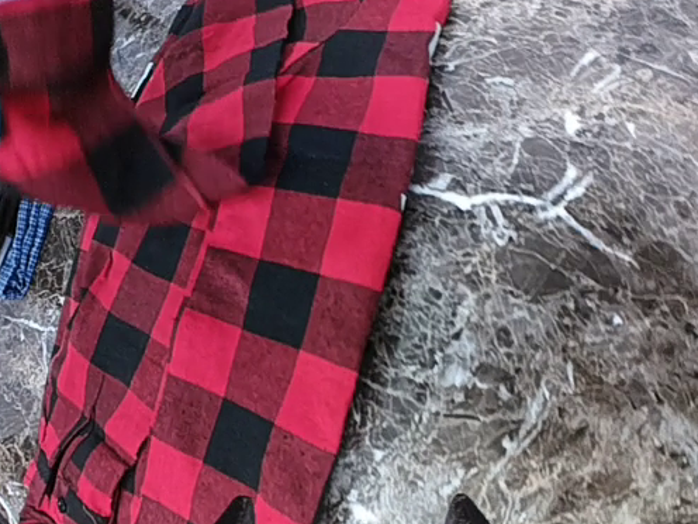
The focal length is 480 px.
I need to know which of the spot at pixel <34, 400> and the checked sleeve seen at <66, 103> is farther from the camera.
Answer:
The spot at pixel <34, 400>
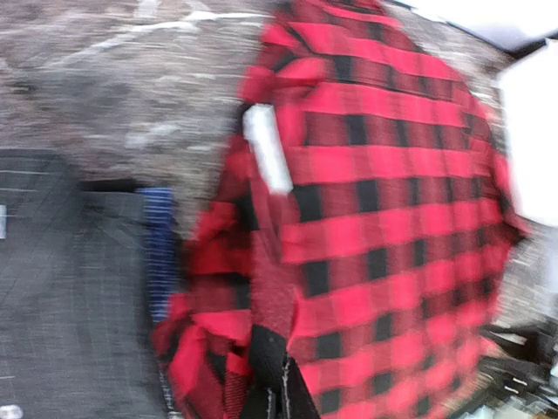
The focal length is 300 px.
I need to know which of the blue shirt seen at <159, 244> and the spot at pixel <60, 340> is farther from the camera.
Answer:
The blue shirt seen at <159, 244>
